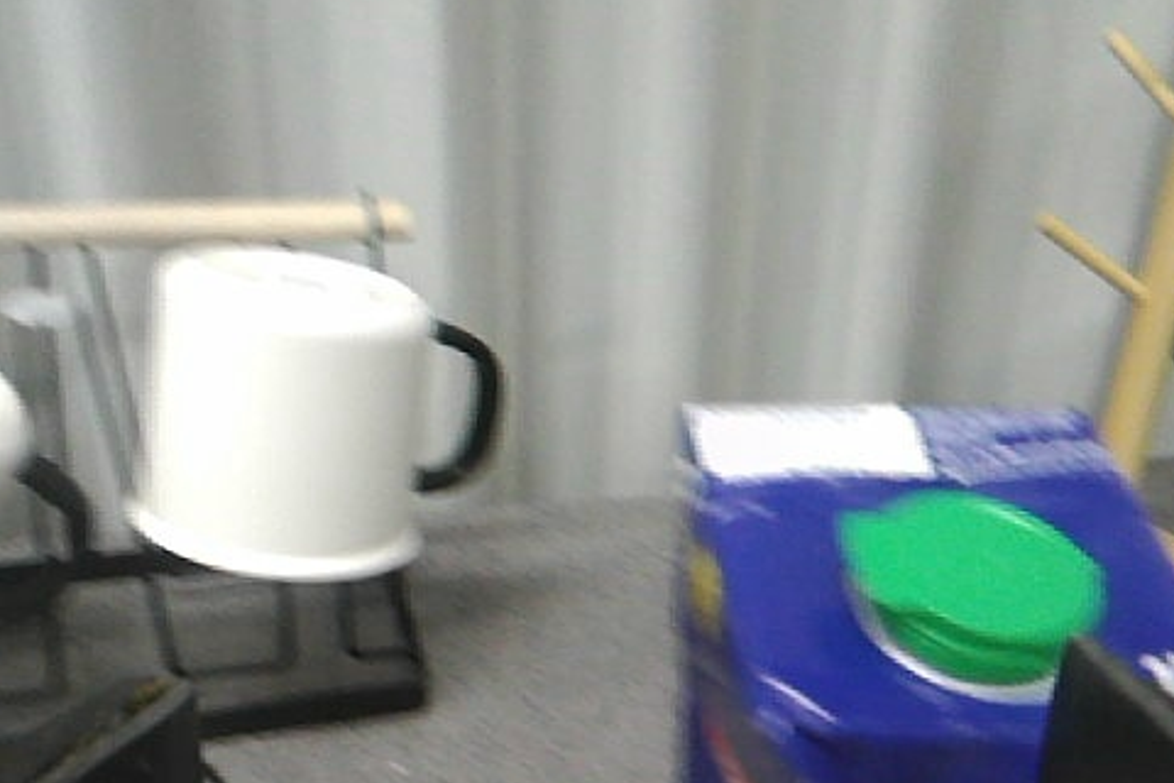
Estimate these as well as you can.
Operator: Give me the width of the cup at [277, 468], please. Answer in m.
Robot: about 0.123 m
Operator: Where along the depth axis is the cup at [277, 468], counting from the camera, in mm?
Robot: about 372 mm
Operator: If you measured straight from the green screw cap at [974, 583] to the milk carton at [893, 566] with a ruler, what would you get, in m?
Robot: about 0.011 m
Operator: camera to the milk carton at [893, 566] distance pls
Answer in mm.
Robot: about 167 mm
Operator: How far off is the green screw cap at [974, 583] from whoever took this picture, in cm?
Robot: about 16.5 cm
